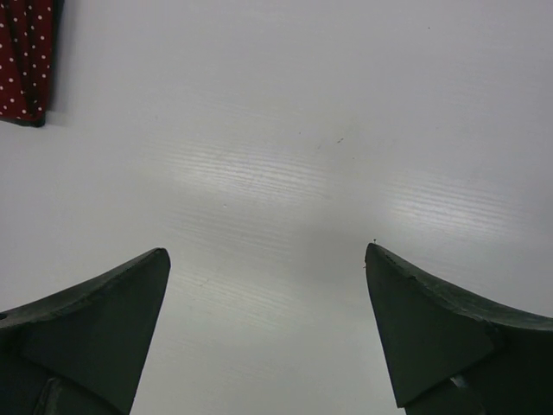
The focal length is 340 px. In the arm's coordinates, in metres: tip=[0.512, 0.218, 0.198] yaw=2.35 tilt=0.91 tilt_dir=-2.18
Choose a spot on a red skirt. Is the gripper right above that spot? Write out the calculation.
Red skirt: at (22, 60)
Where the gripper would land: (315, 234)
Gap right in the image ≈ -0.290 m
Gap up in the image ≈ 0.178 m
Image right, in the arm's axes = (cos(yaw), sin(yaw)) = (cos(2.35), sin(2.35)) = (-0.703, 0.711)
Image up, in the arm's axes = (-sin(yaw), cos(yaw)) = (-0.711, -0.703)
Move = gap right × image right + gap up × image up = -0.290 × (-0.703, 0.711) + 0.178 × (-0.711, -0.703) = (0.077, -0.331) m
Target = tip + move = (0.512, 0.218) + (0.077, -0.331) = (0.589, -0.113) m
Length of the move = √(0.077² + (-0.331)²) = 0.340 m
Lined up (within 0.02 m)? 0.340 ≥ 0.02, so no
